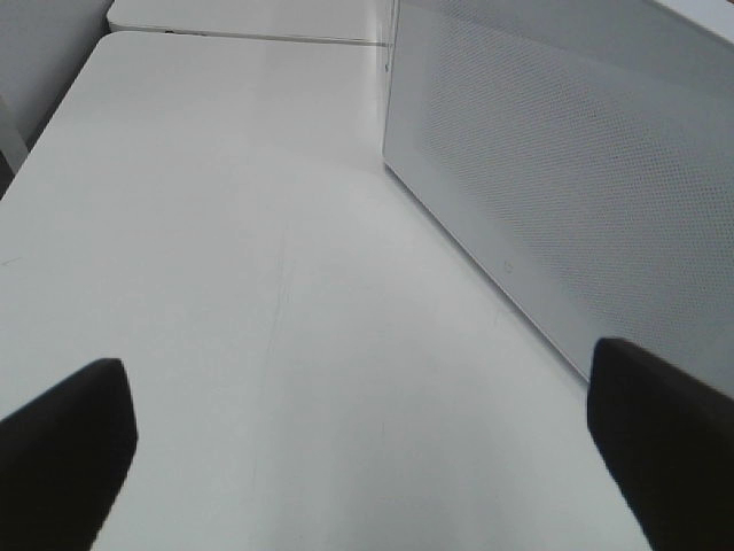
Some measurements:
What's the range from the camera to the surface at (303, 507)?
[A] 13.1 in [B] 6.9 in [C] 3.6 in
A
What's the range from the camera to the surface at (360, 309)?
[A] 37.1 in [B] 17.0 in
B
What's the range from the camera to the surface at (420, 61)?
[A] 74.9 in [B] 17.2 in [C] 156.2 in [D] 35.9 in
B
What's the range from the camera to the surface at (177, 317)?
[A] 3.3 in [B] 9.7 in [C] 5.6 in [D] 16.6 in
D
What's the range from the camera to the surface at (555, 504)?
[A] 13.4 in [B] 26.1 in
A
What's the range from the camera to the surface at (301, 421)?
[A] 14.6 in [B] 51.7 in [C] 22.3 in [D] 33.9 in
A
